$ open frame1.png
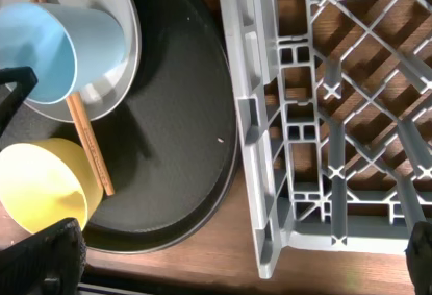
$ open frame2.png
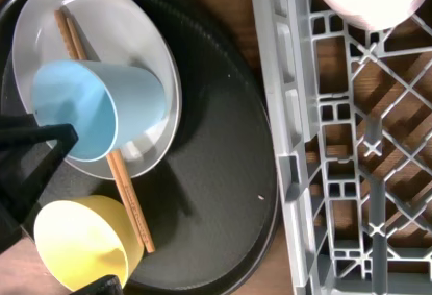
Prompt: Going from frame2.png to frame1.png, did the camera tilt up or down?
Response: Down

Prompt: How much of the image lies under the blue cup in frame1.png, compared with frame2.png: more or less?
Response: More

